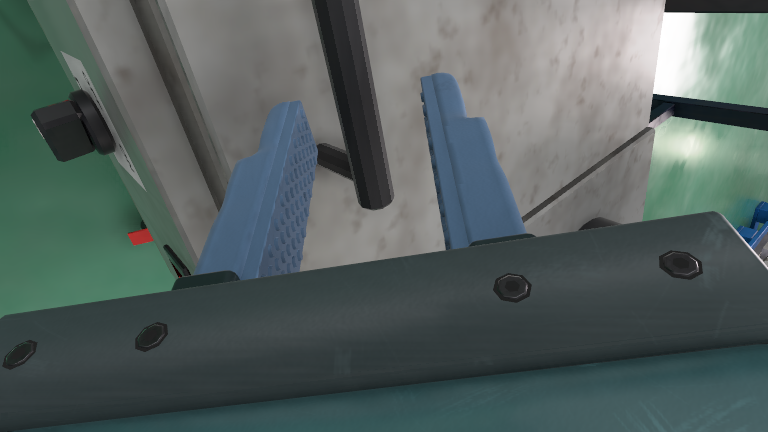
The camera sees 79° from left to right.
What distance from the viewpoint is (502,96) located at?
261mm

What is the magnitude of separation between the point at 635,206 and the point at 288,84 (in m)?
0.371

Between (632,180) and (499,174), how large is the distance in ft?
1.196

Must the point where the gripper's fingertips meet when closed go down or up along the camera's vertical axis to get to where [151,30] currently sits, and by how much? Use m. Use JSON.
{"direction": "up", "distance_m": 0.033}

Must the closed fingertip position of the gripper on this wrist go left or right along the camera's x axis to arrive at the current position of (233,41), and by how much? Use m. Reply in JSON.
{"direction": "left", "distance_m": 0.046}

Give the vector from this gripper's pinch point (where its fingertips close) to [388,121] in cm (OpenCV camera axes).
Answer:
(0.8, -1.1, 6.5)

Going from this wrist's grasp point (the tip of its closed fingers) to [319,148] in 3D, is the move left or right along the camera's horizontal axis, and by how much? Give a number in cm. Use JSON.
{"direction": "left", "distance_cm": 2.1}

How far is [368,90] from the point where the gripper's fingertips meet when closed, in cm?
0.9

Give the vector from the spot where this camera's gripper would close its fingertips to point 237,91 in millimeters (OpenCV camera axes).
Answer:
(-47, -12, 17)

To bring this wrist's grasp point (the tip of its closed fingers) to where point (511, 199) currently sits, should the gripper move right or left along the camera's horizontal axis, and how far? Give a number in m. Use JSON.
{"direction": "right", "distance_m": 0.031}

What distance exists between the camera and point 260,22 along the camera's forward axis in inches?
6.43

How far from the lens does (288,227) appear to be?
0.365 feet

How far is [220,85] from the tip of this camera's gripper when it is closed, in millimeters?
54

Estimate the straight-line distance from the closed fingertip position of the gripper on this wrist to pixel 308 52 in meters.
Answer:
0.048

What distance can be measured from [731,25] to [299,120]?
255.6cm

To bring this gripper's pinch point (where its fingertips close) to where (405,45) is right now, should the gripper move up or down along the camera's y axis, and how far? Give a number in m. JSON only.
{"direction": "up", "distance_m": 0.044}

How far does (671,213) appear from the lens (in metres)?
2.314

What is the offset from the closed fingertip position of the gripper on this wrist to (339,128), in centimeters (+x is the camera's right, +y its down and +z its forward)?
(-1.3, -0.5, 4.9)

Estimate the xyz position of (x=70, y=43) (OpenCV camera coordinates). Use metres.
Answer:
(-0.130, -0.071, 0.193)

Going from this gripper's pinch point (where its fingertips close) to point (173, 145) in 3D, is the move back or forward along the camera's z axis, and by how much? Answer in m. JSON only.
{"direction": "forward", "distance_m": 0.036}
